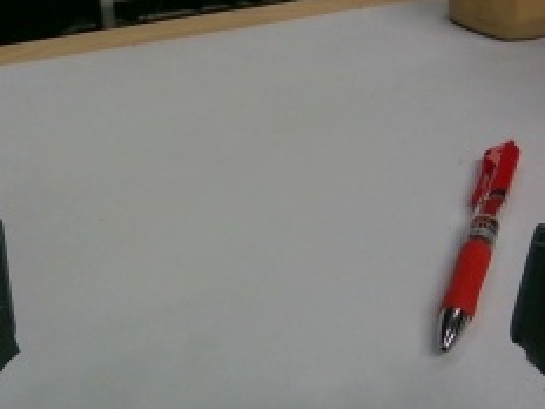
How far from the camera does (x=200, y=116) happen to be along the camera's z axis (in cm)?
30.8

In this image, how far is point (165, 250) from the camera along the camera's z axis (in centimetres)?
21.8

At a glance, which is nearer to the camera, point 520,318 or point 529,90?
point 520,318

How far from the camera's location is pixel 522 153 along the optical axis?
0.950 ft

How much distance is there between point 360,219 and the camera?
240 mm

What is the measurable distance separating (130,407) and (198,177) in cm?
12.8

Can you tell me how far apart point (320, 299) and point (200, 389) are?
0.195 feet

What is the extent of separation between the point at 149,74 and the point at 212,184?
0.451 feet

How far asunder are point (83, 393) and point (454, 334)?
0.129 metres

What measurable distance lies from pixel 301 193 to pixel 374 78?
14.1 centimetres

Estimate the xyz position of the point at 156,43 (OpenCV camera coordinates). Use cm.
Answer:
(-9.1, -12.5, 39.3)

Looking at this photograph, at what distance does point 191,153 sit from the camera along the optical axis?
276mm

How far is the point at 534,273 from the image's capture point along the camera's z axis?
0.087 metres

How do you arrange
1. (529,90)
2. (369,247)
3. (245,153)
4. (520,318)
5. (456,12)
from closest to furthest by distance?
(520,318) → (369,247) → (245,153) → (529,90) → (456,12)

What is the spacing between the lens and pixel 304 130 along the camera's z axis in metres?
0.300

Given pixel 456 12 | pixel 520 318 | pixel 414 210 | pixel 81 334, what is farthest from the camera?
pixel 456 12

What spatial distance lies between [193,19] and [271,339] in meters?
0.392

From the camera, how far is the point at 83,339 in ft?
0.589

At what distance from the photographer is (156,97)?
0.325 metres

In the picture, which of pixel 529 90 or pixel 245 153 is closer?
pixel 245 153

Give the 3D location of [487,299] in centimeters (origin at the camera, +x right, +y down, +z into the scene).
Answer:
(8.2, 3.7, 20.6)

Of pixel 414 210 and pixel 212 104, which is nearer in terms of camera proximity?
pixel 414 210

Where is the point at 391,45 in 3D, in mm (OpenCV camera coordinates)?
(88, -119, 400)
